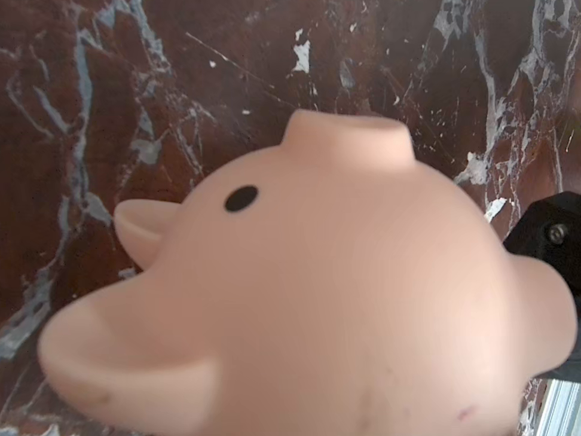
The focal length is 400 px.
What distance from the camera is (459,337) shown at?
72mm

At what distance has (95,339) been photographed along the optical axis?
0.253ft

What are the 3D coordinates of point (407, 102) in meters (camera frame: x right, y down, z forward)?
(0.059, -0.053, 0.196)

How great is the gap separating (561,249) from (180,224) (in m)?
0.136

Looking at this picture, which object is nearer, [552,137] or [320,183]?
[320,183]

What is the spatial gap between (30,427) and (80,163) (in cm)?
7.7

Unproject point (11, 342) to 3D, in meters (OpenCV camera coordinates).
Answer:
(-0.080, 0.034, 0.125)

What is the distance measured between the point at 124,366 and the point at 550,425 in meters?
0.385

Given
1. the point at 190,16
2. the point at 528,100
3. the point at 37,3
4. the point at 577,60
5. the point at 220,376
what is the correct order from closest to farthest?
the point at 220,376, the point at 37,3, the point at 190,16, the point at 528,100, the point at 577,60

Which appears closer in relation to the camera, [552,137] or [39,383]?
[39,383]

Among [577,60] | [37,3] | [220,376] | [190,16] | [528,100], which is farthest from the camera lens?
[577,60]

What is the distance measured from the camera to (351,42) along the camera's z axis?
175 millimetres

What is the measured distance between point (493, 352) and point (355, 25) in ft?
0.472

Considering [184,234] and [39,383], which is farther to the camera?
[39,383]

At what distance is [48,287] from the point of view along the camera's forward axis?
0.128 m

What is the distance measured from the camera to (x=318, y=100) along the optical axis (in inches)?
6.68

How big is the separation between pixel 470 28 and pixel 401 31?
0.180ft

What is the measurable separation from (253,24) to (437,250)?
0.113m

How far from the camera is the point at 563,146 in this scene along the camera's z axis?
0.925 feet

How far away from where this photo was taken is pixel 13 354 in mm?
125

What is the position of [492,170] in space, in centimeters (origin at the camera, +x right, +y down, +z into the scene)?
(12.6, -2.8, 23.8)

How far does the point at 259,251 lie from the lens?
7.7 cm

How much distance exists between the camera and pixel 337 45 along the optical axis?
0.563 ft
